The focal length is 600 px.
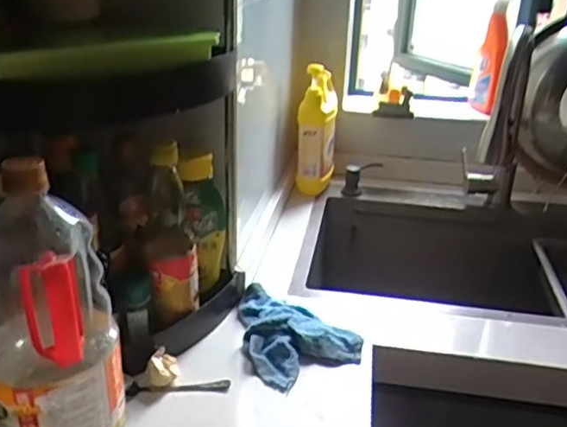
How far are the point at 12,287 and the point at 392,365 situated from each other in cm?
47.5

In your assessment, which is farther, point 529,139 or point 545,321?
point 529,139

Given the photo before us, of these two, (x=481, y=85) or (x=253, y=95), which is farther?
(x=481, y=85)

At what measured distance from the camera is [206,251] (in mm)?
766

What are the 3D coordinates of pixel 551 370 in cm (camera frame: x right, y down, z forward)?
(32.9, 19.2, 73.4)

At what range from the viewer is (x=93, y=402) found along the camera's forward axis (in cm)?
54.2

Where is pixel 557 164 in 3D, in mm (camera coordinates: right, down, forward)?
(534, -95, 1166)

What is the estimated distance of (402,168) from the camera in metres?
1.225

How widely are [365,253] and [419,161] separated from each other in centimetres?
21.9

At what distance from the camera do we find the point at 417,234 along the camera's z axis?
1.200 metres

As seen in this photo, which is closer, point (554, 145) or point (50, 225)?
point (50, 225)

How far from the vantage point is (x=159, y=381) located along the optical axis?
2.182ft

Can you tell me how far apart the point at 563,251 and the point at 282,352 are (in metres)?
0.689

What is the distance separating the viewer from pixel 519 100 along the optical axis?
44.52 inches

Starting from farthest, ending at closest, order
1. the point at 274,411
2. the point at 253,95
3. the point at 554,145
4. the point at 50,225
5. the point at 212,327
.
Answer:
the point at 554,145, the point at 253,95, the point at 212,327, the point at 274,411, the point at 50,225

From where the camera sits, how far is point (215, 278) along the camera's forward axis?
794 mm

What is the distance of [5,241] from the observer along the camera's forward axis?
1.599ft

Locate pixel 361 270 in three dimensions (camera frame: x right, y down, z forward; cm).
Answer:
(16.4, 11.9, 126.4)

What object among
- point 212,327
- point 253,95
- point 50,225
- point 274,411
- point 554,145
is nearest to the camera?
point 50,225

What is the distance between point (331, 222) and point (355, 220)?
48 millimetres

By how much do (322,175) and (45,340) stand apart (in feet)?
2.429

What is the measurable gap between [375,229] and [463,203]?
0.584 ft

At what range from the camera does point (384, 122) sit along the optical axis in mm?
1276
